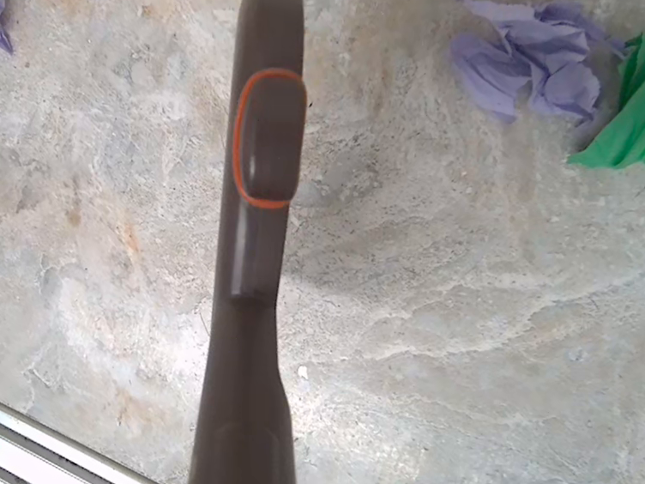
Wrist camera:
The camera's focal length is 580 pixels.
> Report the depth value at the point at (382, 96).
314 millimeters
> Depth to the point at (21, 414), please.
363 millimeters
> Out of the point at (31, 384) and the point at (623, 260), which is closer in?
the point at (623, 260)
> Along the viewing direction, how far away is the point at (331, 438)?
328 millimeters
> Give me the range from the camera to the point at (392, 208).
316 millimeters
